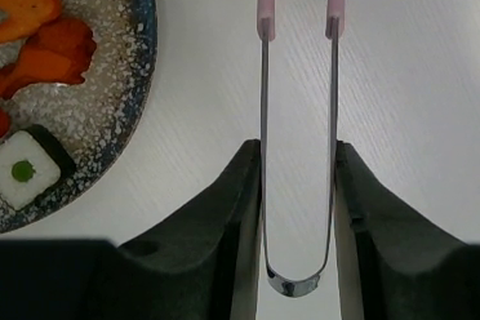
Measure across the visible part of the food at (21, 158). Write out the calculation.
Actual size ≈ 4.0 cm
Endpoints: (7, 140), (46, 190)
Size in pixels = √((46 − 7)² + (190 − 140)²) = 63 px
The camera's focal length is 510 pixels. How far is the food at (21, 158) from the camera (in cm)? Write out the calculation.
Depth = focal length × actual size / size in pixels = 510 × 4.0 / 63 = 32.4 cm
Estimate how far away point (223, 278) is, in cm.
7.0
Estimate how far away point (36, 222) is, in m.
0.352
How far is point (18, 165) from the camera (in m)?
0.314
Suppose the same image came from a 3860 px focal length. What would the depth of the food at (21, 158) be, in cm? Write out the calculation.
Depth = focal length × actual size / size in pixels = 3860 × 4.0 / 63 = 245.1 cm
